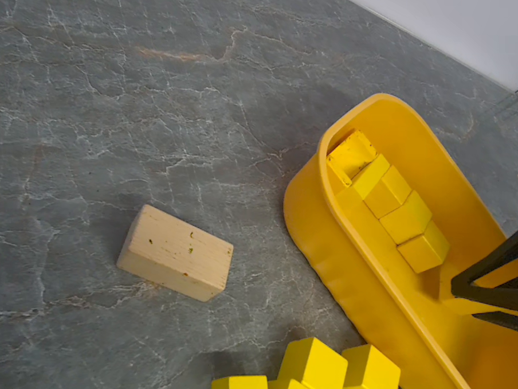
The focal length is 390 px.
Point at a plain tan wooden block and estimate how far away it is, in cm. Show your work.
Position in the image: (176, 252)
Edges: (127, 233), (227, 278)
Size in the image = √((227 − 127)² + (278 − 233)²) = 110 px
Real size ≈ 6.2 cm
Depth = focal length × real size ÷ size in the image = 390 × 6.2 ÷ 110 = 22.0 cm
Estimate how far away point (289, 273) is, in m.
0.291
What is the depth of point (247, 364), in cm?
24.9
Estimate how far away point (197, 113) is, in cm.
30.1
